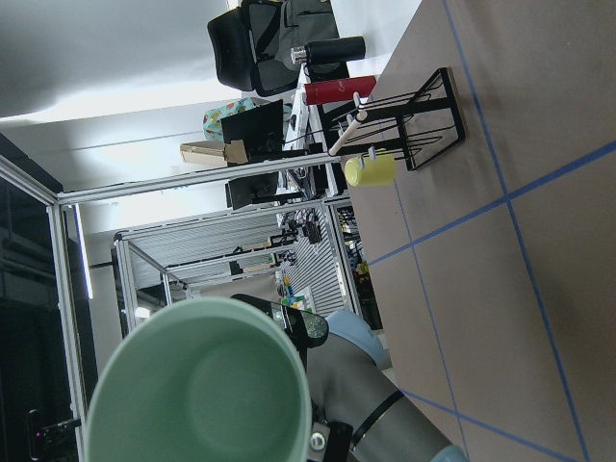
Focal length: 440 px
[request] Is it the point at (224, 71) or the point at (359, 383) that's closer to the camera?
[reply] The point at (359, 383).
[request] The point at (323, 200) vs the point at (71, 316), which is nearer the lens?
[reply] The point at (71, 316).
[request] I need to know which of the point at (608, 104) and the point at (287, 30) is farther from the camera.
[reply] The point at (287, 30).
[request] In three-dimensional space, how far apart are the point at (359, 383) and the point at (71, 316) (meters)?
[reply] 1.2 m.
[request] Say the depth of the point at (356, 16). In meters, please.
[reply] 1.4 m.
[request] dist the point at (287, 30) to the point at (323, 200) (meters)?
[reply] 1.0 m.
